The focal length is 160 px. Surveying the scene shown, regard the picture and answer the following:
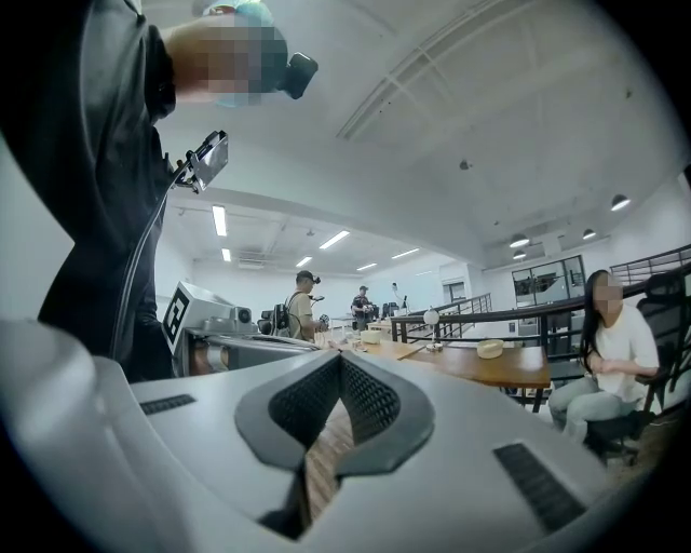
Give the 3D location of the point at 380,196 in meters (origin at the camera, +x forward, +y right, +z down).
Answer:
(2.250, 0.561, -1.144)

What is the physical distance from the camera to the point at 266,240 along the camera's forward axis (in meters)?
5.263

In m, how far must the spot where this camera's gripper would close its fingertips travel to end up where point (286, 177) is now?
1.871

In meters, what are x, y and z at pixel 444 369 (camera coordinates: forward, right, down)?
(0.895, 0.681, 0.650)

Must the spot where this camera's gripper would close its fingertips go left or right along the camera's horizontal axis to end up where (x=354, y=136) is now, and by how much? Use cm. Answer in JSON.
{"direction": "right", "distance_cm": 17.9}

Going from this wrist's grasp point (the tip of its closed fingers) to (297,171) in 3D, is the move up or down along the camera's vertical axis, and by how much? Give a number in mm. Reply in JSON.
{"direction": "up", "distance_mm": 1193}

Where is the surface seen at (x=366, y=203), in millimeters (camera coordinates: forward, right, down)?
(2055, 317, -925)

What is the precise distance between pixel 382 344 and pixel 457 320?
0.867m

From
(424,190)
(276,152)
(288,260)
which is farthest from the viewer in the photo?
(288,260)

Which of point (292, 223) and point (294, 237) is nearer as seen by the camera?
point (292, 223)

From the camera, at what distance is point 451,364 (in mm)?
950

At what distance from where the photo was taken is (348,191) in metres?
1.926

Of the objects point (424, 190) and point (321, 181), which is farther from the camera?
point (424, 190)

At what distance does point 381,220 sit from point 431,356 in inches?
68.28

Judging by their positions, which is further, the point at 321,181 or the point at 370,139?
the point at 370,139

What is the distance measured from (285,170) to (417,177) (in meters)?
2.724

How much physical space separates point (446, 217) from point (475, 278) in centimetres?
355.7

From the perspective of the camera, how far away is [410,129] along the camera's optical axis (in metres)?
1.898

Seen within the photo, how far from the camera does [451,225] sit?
369.9 cm

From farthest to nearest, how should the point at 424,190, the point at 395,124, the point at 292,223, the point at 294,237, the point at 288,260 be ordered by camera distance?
1. the point at 288,260
2. the point at 294,237
3. the point at 292,223
4. the point at 424,190
5. the point at 395,124

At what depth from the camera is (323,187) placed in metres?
1.741

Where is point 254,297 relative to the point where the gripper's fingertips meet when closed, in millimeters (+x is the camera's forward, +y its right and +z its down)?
(6071, -3621, 949)

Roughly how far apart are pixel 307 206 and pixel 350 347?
159.5 cm

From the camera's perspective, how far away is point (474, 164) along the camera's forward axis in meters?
2.414

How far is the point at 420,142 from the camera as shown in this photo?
2.110 metres

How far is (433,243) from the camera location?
115.18 inches

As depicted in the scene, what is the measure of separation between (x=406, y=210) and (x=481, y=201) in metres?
3.157
